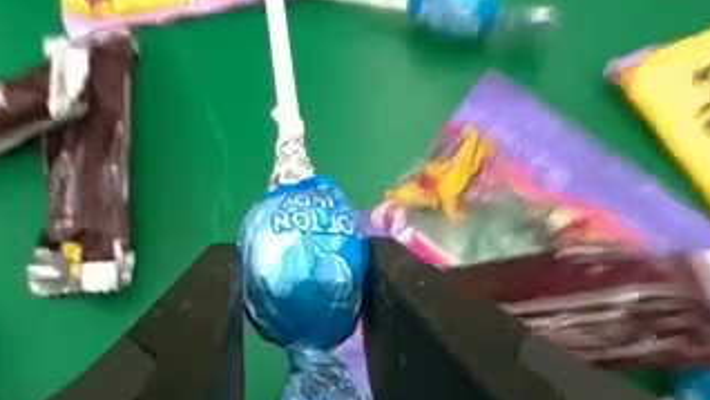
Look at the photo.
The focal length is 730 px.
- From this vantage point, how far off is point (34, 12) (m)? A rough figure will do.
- about 0.24 m
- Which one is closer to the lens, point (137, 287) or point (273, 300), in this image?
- point (273, 300)
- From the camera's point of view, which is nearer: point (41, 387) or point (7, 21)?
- point (41, 387)
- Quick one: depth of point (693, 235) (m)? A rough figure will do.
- about 0.20 m
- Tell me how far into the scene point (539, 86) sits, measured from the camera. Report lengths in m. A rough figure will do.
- about 0.23 m
